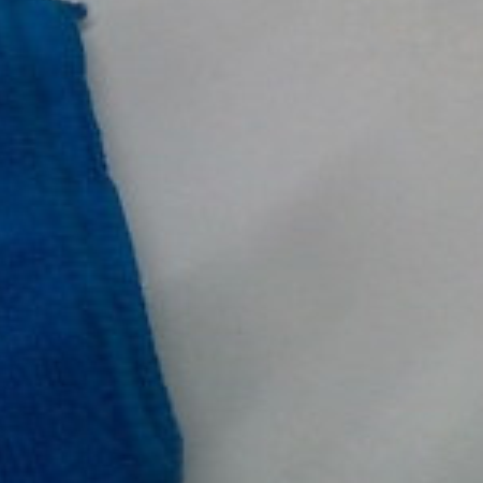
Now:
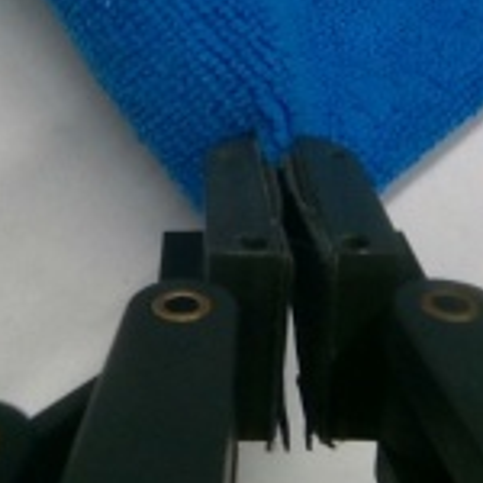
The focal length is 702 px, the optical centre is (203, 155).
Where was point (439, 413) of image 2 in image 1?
on the gripper
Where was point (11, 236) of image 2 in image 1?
out of view
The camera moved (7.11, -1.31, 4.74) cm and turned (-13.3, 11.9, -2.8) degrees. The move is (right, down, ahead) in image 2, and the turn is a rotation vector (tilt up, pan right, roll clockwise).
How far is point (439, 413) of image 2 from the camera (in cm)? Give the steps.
Same point in image 1: it moves with the camera, so can't triangulate
Depth by eye ≈ 5.9 cm
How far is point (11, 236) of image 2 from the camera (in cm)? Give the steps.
Same point in image 1: out of view, so can't triangulate
Depth by eye ≈ 12.1 cm
